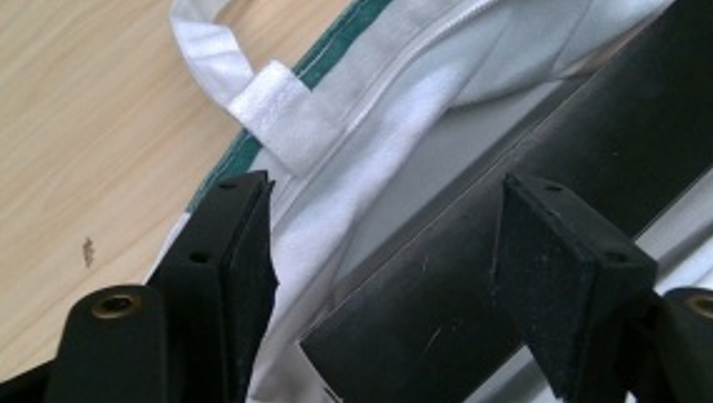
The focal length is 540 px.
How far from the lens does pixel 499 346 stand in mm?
164

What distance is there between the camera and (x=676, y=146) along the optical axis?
6.82 inches

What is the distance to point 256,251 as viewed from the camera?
0.096 meters

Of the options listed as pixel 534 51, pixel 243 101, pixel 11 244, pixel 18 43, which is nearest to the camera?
pixel 243 101

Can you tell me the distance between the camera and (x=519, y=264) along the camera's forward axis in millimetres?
101

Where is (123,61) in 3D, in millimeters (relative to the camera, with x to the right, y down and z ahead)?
(-132, -79, 308)

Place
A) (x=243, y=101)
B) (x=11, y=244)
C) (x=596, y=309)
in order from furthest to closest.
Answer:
(x=11, y=244) → (x=243, y=101) → (x=596, y=309)

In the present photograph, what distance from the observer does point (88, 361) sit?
2.39 inches

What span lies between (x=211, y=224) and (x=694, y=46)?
0.174 metres

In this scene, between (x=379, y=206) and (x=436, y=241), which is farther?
(x=379, y=206)

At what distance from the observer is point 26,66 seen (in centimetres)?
32.3

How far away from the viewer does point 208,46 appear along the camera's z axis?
0.218 m

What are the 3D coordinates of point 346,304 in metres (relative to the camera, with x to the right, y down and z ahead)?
(-0.003, 0.034, 0.177)

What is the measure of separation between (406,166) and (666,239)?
0.109 meters

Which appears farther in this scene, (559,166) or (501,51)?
(501,51)

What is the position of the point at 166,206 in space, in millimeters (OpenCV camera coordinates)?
(-95, 3, 270)

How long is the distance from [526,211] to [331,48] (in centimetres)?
10.2

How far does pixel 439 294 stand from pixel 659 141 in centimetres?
8.6

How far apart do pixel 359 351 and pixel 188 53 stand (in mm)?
132

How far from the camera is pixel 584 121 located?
0.593 feet

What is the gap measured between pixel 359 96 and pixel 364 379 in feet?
0.307

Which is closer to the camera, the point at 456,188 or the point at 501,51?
the point at 501,51

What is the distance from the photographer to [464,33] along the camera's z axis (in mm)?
202
